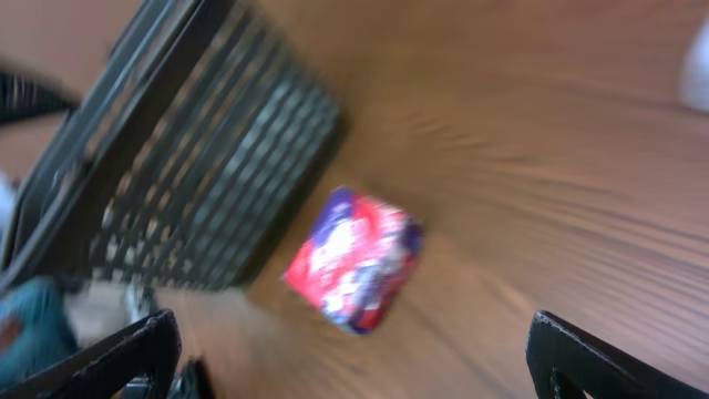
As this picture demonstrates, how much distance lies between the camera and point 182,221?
0.423 m

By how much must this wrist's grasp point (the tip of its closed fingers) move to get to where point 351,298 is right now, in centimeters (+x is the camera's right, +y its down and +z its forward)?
(0.1, 6.6, 26.4)

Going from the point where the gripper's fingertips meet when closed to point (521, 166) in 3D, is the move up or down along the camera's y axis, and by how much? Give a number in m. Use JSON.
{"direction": "up", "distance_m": 0.067}

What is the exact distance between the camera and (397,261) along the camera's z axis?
1.225 feet

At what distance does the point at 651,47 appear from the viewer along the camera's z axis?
0.336 meters

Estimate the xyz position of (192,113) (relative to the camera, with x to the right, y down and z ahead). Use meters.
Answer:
(-0.167, -0.089, 0.377)

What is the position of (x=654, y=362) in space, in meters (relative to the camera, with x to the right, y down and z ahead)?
(0.213, 0.116, 0.250)

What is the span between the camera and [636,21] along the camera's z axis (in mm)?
356

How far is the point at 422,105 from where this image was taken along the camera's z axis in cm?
48.6

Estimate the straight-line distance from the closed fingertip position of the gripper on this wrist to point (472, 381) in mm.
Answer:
275

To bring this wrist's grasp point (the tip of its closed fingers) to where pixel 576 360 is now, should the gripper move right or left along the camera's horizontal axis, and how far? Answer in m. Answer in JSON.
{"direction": "right", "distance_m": 0.047}

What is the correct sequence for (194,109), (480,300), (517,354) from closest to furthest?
(517,354) → (480,300) → (194,109)

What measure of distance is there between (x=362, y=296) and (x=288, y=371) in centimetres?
16.7

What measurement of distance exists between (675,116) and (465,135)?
0.185 metres

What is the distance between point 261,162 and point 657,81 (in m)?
0.419

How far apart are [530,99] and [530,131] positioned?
0.042m

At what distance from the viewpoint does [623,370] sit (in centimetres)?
6.3

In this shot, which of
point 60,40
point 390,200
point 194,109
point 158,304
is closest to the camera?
point 194,109

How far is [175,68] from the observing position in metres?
0.348

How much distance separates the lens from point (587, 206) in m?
0.315

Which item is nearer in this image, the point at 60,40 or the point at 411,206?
the point at 411,206

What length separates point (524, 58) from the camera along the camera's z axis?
418mm

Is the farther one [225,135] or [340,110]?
[340,110]

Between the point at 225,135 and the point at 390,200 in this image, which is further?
the point at 390,200

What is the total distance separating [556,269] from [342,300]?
0.199 metres

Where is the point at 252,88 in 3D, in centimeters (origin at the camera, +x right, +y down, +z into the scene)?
(-11.3, -12.5, 40.9)

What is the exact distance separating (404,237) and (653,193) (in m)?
0.213
